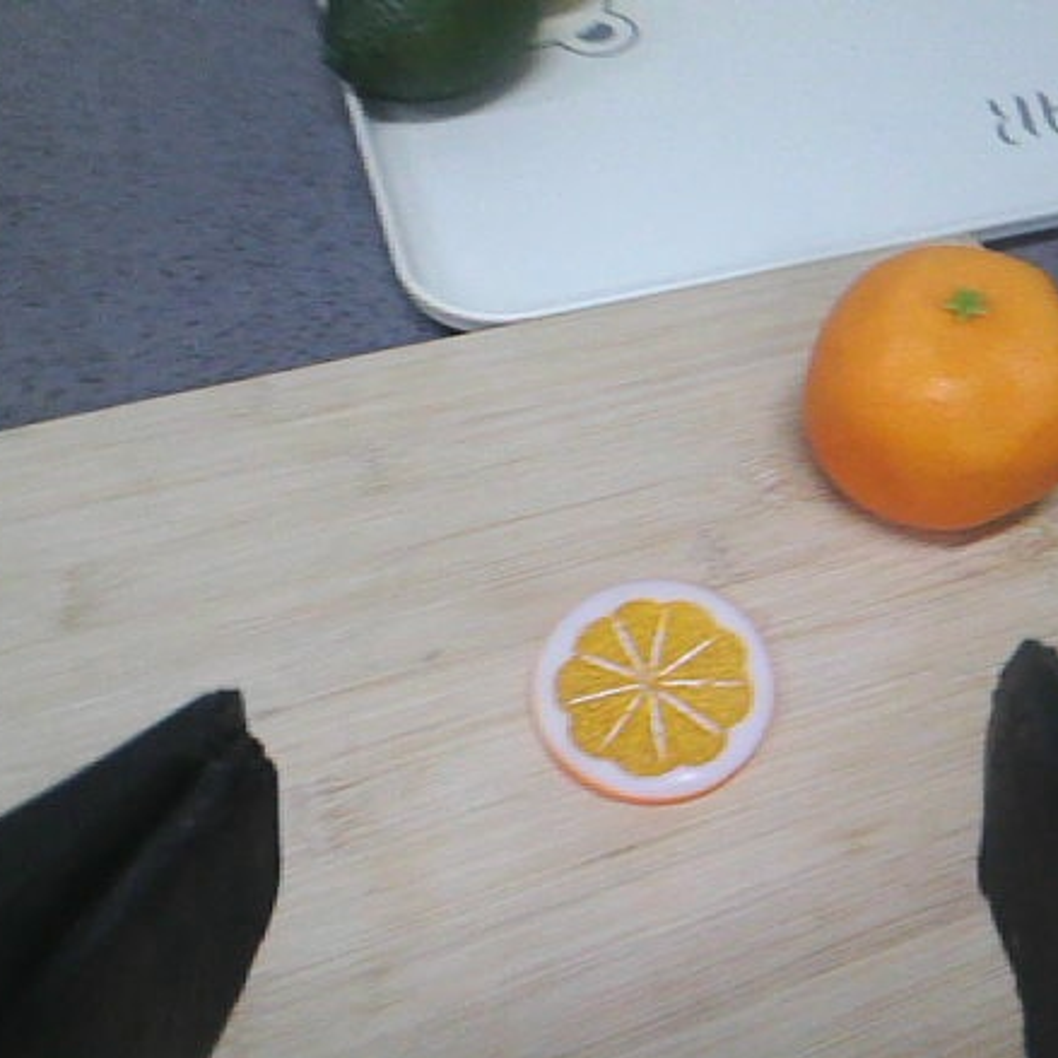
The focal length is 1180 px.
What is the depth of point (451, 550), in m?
0.304
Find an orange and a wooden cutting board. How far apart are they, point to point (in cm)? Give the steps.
Orange: at (955, 398), depth ≈ 28.3 cm
Wooden cutting board: at (516, 962), depth ≈ 24.3 cm
Offset across the image ≈ 15.6 cm
Depth offset = 28.3 - 24.3 = 4.0 cm
Distance = sqrt(offset across the image^2 + depth offset^2) = sqrt(15.6^2 + 4.0^2) = 16.1 cm
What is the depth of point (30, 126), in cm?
43.0
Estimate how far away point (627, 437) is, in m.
0.333
